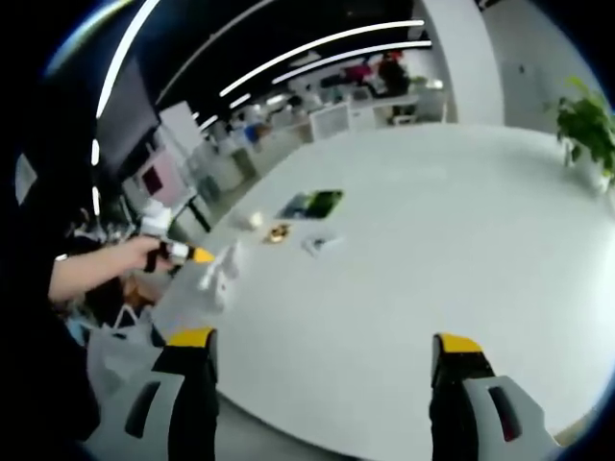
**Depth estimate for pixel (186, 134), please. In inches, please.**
126.5 in.

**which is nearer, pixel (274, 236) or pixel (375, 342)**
Pixel (375, 342).

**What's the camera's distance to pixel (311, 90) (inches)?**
158.0 in.

